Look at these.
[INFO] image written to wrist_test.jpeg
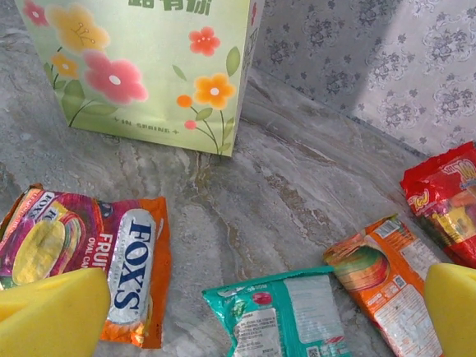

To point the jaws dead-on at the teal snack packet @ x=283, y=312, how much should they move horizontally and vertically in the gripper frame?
right 1.7cm; down 16.5cm
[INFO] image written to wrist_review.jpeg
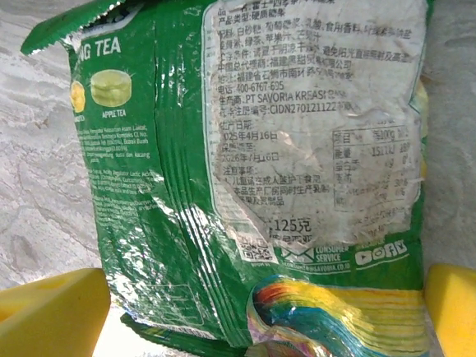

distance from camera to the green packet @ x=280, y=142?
approx. 7.8cm
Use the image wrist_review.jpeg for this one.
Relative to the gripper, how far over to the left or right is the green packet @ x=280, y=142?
right 0.3cm
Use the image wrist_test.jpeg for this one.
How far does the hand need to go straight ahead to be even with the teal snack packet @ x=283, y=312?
approx. 12.5cm
